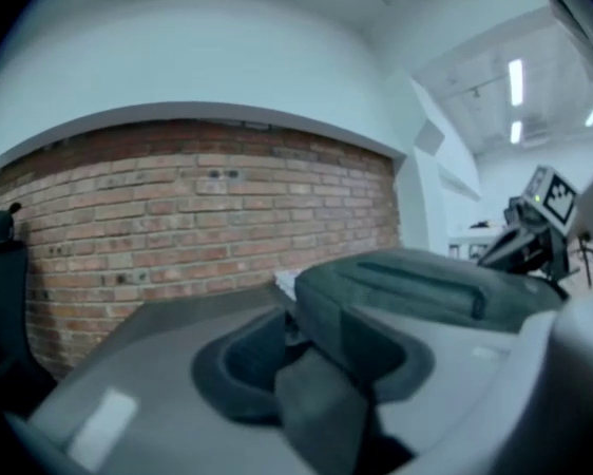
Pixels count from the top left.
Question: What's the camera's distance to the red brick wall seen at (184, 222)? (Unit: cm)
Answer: 50.4 centimetres

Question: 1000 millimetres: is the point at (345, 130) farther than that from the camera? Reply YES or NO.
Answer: NO

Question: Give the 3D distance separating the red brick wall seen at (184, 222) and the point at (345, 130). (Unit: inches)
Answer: 30.9 inches

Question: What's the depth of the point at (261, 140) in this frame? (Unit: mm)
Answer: 611 millimetres

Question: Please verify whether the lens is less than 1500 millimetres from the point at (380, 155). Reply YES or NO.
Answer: YES

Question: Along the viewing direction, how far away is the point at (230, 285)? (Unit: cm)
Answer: 56.3 centimetres

